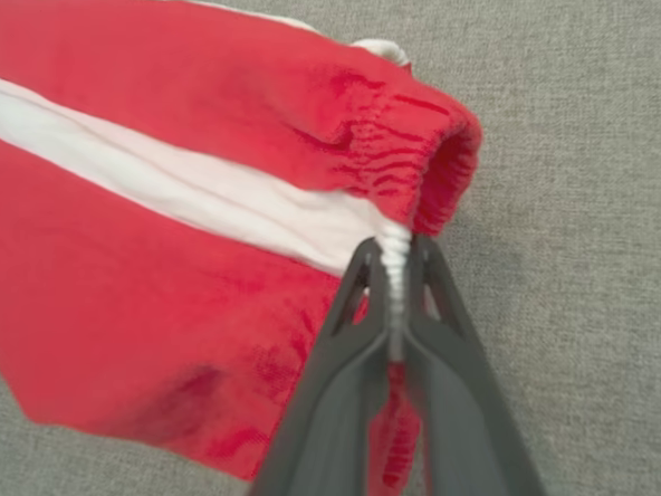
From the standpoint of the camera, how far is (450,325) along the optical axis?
83 millimetres

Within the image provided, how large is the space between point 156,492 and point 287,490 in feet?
0.41

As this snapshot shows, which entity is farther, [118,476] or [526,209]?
[118,476]

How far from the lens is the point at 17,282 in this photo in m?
0.16

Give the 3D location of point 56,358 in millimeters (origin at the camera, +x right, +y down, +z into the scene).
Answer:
(-71, 29, 151)

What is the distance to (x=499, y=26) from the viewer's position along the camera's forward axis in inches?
7.04

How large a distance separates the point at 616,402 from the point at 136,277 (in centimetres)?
12.2

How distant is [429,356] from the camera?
0.244ft

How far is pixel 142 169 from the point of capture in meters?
0.15

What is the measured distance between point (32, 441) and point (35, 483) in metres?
0.01

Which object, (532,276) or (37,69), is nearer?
(532,276)

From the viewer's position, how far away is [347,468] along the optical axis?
64 mm

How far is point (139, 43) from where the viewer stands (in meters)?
0.15

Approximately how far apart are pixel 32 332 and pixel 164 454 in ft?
0.17

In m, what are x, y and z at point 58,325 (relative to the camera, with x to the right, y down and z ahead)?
(-0.072, 0.021, 0.154)

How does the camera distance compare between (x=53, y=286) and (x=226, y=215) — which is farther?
(x=53, y=286)

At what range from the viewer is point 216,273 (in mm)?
136
